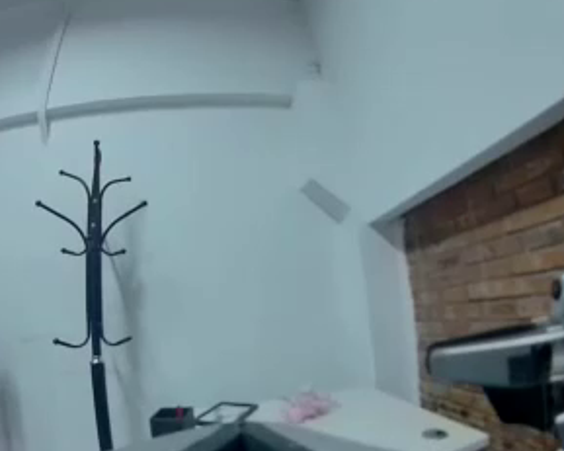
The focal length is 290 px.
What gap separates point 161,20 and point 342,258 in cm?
163.3

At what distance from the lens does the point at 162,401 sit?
3.097 feet

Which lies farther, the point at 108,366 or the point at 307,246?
the point at 307,246

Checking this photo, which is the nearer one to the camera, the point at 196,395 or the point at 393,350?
the point at 196,395

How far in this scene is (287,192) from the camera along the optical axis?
1.364 metres

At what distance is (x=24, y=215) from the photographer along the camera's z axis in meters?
1.025

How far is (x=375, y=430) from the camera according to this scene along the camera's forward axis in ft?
2.079

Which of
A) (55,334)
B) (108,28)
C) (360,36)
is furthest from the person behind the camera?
(108,28)

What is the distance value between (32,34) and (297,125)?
5.561 ft

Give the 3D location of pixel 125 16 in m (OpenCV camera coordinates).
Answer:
(-0.843, -1.270, 1.442)

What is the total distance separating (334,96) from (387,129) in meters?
0.448

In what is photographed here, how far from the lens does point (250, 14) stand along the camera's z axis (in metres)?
1.633

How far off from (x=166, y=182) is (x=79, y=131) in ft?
1.772

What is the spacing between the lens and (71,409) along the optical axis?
0.830 meters

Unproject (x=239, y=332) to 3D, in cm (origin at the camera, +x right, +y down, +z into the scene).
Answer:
(-16.4, 42.6, 111.0)

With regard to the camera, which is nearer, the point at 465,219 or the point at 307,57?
the point at 465,219

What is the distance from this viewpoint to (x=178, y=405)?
0.955 meters

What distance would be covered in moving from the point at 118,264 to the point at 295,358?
0.834m

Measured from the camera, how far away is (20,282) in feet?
3.061

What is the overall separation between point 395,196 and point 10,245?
1.589 m

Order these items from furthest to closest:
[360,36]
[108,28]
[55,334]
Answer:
[108,28]
[360,36]
[55,334]

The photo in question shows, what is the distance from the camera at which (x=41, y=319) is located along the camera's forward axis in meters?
0.914

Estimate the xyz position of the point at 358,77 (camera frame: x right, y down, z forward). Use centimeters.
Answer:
(33.7, -64.2, 125.7)
